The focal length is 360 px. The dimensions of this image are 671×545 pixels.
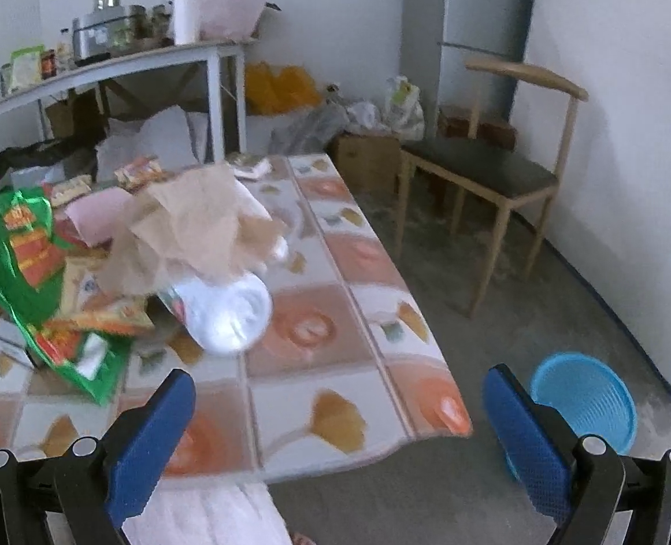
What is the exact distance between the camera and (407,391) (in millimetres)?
242

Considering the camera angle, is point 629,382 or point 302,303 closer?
point 302,303

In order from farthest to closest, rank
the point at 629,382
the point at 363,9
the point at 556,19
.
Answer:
the point at 363,9 > the point at 556,19 > the point at 629,382

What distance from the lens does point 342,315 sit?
306 millimetres

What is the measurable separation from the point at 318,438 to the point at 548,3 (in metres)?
1.946

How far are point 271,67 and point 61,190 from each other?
5.363 ft

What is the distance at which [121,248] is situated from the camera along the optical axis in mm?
276

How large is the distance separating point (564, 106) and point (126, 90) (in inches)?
89.51

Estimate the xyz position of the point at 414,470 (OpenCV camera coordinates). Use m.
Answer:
(0.162, 0.406, 0.638)

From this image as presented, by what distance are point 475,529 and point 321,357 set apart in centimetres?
57.7

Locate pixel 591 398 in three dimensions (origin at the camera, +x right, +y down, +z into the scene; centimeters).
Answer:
(55.7, 27.3, 58.9)

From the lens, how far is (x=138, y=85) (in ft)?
5.487

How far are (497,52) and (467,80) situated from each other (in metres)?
0.252

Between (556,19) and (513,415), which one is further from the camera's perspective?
(556,19)

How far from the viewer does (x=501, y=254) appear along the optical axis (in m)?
1.303

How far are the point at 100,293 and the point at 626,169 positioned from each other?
1434 millimetres

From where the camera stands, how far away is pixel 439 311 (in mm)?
1029

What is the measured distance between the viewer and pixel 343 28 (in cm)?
186.2

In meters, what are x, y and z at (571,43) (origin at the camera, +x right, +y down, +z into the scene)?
(1.013, -0.990, 1.034)

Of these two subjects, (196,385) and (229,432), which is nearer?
(229,432)

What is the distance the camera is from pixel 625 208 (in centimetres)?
92.5

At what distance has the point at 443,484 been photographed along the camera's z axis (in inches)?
23.90

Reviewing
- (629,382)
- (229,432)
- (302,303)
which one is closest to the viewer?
(229,432)
